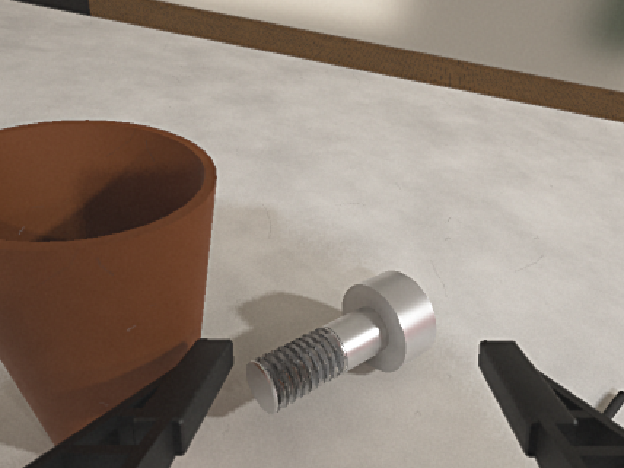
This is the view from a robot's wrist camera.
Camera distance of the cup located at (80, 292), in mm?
~108 millimeters
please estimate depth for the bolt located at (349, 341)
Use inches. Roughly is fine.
~7 inches
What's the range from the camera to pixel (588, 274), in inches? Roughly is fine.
~11 inches
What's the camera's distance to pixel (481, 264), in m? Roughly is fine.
~0.27 meters
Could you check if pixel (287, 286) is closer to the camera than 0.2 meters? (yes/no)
no
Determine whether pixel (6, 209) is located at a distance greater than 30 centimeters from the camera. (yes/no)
no
